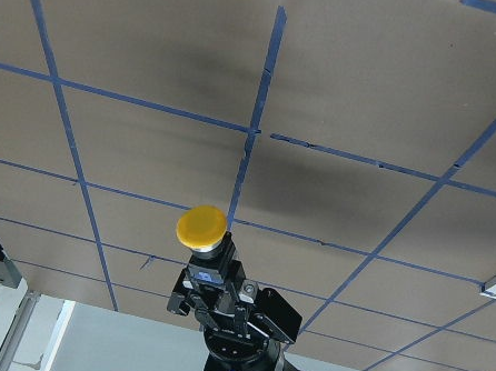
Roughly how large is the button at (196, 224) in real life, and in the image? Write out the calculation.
Physical size: about 4.2 cm
Endpoints: (180, 216), (223, 238)
Size in pixels = sqrt((223 - 180)^2 + (238 - 216)^2) = 48 px
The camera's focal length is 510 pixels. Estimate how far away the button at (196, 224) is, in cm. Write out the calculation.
Depth = focal length * physical size / size in pixels = 510 * 4.2 / 48 = 44.6 cm
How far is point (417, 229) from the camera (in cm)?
74.2
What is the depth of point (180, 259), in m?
1.012
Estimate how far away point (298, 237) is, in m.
0.835
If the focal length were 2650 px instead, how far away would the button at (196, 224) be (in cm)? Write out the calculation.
Depth = focal length * physical size / size in pixels = 2650 * 4.2 / 48 = 231.9 cm
